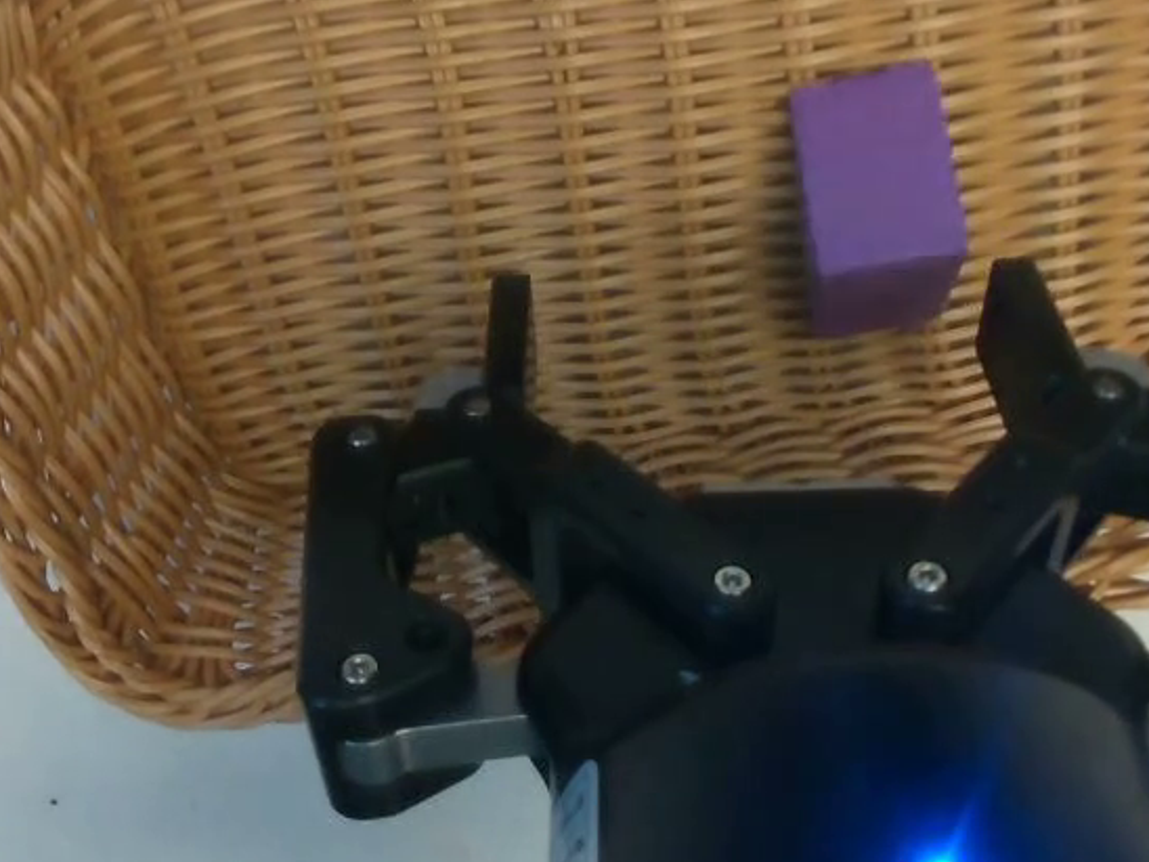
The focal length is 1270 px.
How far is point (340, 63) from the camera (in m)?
0.262
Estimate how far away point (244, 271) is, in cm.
28.5
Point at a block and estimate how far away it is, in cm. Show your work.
Pixel: (883, 210)
Edges: (868, 73), (894, 328)
Apparent size = √((894 - 868)² + (328 - 73)²) = 256 px
Actual size ≈ 5.6 cm
Depth = focal length × actual size / apparent size = 1270 × 5.6 / 256 = 27.8 cm
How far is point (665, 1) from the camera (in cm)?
25.6
